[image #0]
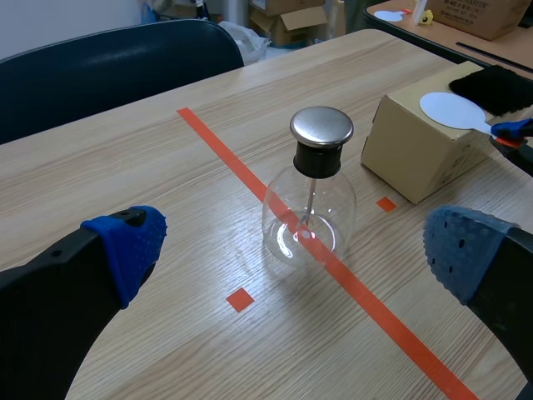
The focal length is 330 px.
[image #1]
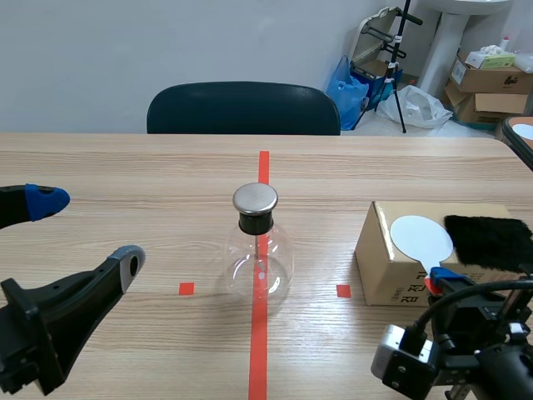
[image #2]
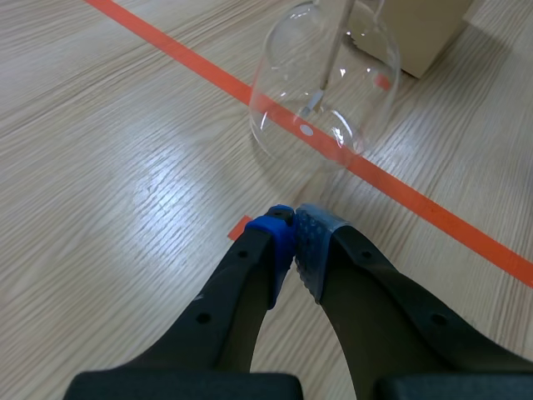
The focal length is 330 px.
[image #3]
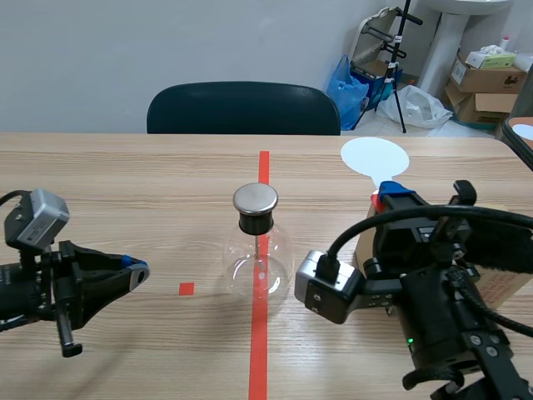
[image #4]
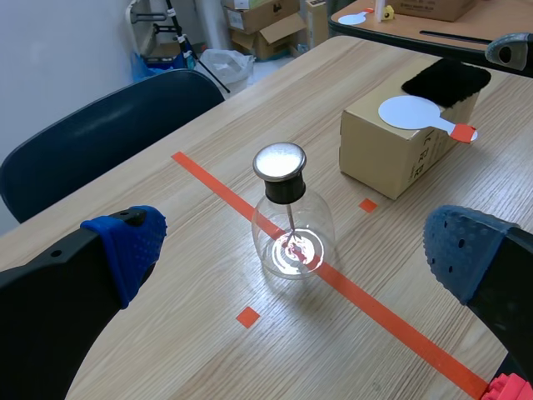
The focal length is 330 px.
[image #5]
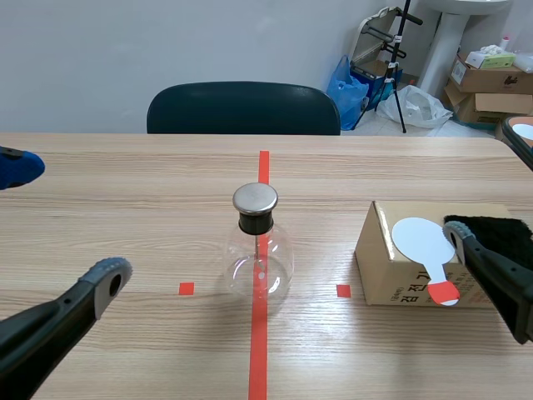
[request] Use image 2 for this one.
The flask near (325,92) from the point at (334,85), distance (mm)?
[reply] 7 mm.
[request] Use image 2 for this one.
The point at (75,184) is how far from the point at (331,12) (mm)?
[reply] 181 mm.
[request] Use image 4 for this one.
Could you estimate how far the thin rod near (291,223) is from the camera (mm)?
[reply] 333 mm.
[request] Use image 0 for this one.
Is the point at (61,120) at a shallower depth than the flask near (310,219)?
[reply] No.
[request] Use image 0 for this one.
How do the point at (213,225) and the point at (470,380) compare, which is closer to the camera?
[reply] The point at (470,380).
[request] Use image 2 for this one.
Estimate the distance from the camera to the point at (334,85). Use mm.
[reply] 188 mm.
